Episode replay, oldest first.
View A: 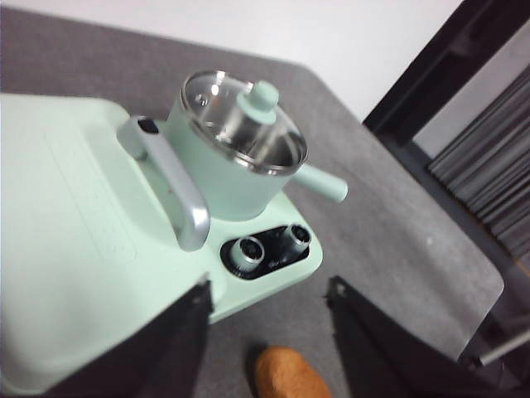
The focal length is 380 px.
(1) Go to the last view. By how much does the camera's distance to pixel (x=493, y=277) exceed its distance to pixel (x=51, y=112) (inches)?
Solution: My estimate is 18.6 inches.
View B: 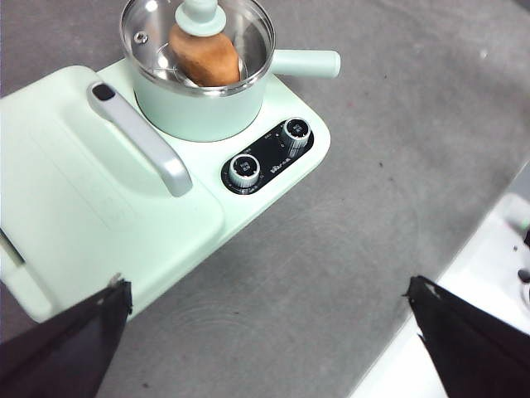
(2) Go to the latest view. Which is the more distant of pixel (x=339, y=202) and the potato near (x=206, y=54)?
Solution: Pixel (x=339, y=202), it's more distant.
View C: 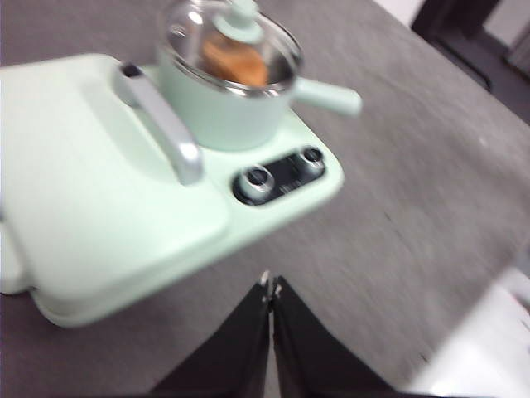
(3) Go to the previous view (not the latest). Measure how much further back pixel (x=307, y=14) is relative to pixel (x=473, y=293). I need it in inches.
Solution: Depth difference is 6.5 inches.
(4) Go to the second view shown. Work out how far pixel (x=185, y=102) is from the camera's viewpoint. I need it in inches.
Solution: 14.6 inches, roughly.
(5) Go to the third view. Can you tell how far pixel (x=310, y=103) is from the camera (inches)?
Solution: Around 18.0 inches.
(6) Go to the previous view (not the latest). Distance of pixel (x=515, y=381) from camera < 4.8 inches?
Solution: yes
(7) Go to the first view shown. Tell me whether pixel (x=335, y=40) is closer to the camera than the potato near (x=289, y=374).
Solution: no
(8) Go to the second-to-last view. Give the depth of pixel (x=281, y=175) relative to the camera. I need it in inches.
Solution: The camera is 17.2 inches from pixel (x=281, y=175).
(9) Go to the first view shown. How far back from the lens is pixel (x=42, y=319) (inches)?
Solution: Maybe 9.4 inches.
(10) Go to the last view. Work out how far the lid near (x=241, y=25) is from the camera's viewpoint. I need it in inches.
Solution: It's about 14.9 inches away.
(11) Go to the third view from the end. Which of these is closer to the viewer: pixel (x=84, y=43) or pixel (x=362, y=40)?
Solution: Pixel (x=84, y=43) is closer.
